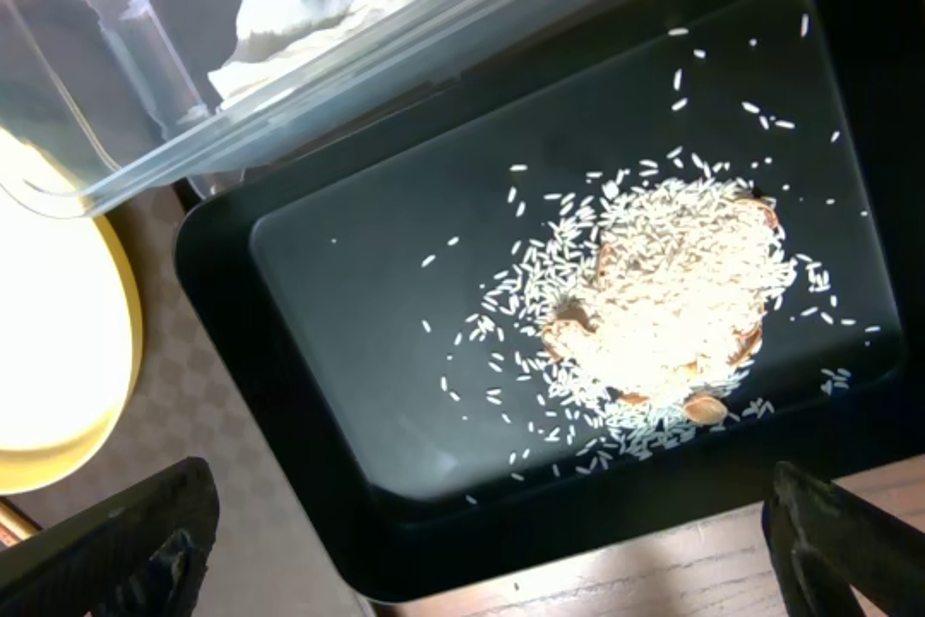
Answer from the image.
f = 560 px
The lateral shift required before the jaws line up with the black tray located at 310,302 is 79 millimetres to the left.
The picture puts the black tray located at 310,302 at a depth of 253 millimetres.
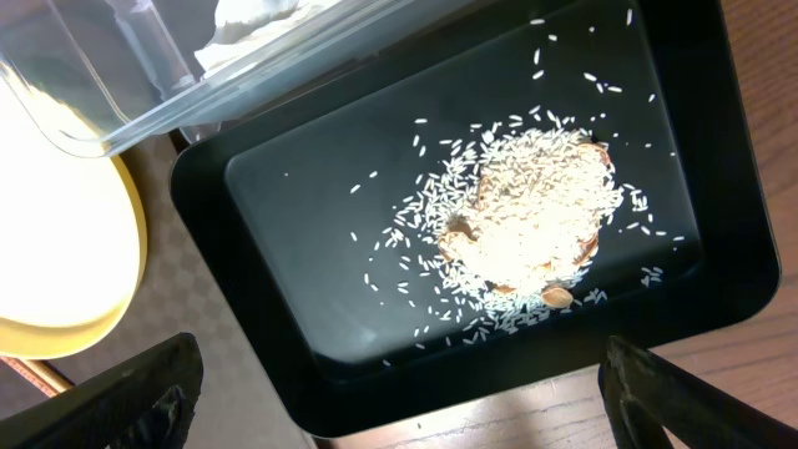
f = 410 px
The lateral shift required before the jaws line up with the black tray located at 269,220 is 79 millimetres to the left.
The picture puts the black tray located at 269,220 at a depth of 253 millimetres.
